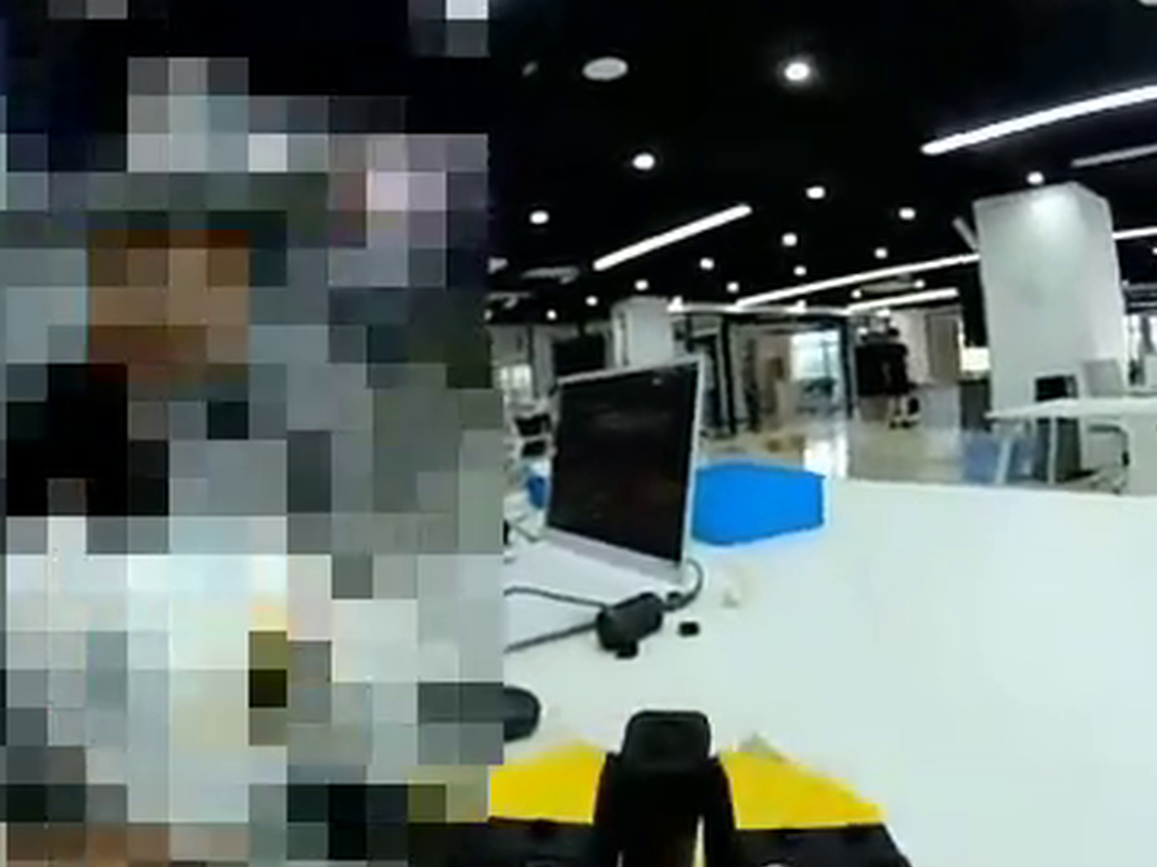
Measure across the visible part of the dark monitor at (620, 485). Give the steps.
Actual size ~ 23.1 cm
Edges: (614, 553), (631, 369)
Size in pixels = sqrt((631 - 614)**2 + (553 - 369)**2) = 185 px
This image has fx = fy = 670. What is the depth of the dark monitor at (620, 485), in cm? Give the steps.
Distance = focal length * actual size / size in pixels = 670 * 23.1 / 185 = 83.7 cm
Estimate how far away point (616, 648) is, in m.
0.594
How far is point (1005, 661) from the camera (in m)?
0.506
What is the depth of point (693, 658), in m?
0.586
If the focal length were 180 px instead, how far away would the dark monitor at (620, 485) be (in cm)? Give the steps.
Distance = focal length * actual size / size in pixels = 180 * 23.1 / 185 = 22.5 cm
